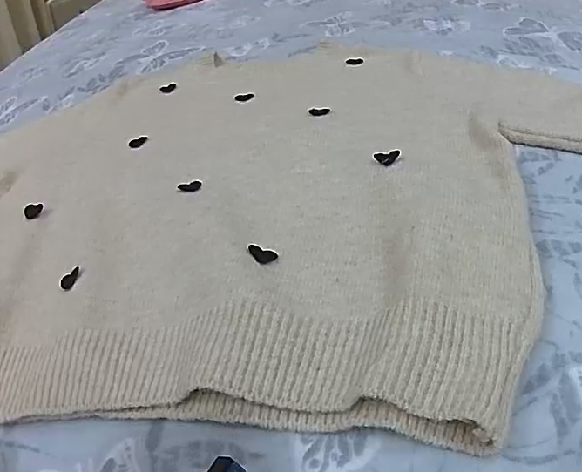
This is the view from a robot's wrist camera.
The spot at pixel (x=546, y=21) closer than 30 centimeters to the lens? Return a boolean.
false
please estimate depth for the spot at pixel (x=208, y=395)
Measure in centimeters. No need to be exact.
About 27 centimeters from the camera.
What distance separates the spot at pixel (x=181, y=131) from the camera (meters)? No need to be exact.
About 0.53 meters.
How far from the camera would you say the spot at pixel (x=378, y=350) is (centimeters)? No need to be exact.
26 centimeters, roughly.
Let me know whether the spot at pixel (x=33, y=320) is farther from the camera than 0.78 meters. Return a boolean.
false
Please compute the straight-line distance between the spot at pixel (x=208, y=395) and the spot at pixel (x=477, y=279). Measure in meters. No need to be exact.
Just about 0.16 meters.
